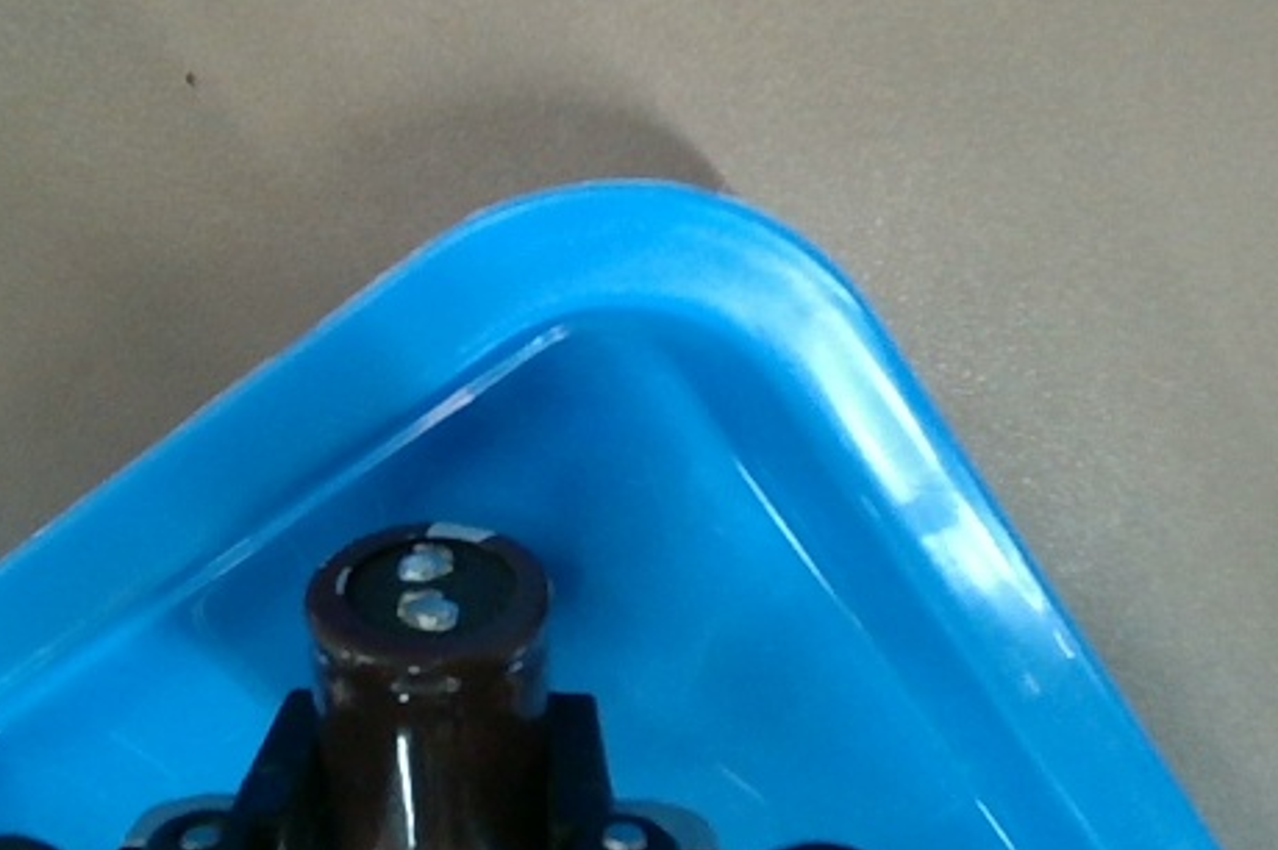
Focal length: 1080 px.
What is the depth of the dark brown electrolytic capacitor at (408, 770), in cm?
13.3
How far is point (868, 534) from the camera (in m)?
0.14
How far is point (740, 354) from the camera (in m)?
0.13
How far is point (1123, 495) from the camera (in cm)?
16.2
